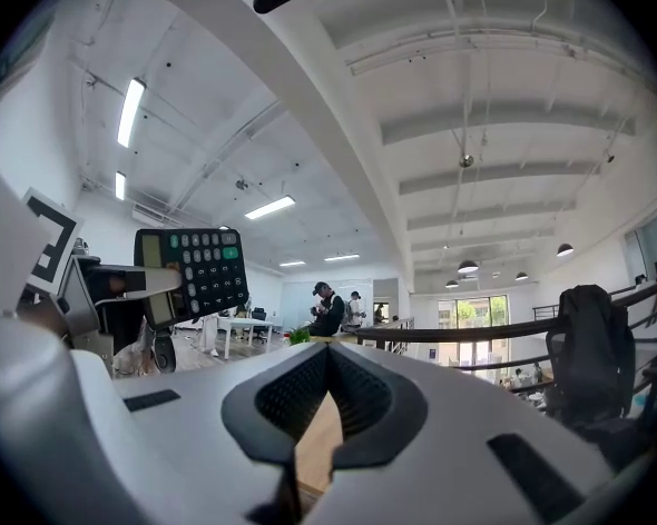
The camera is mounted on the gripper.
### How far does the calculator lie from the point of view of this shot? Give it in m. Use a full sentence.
The range from the camera to the calculator is 0.17 m.

